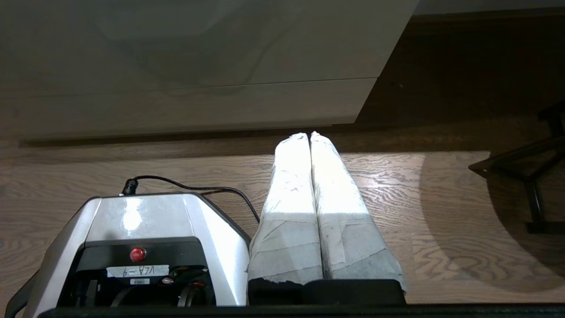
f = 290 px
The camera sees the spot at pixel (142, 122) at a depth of 75.2 centimeters.
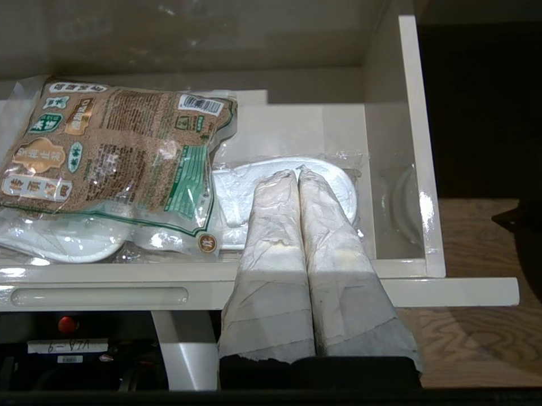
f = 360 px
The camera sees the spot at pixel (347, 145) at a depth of 48.1 centimeters.
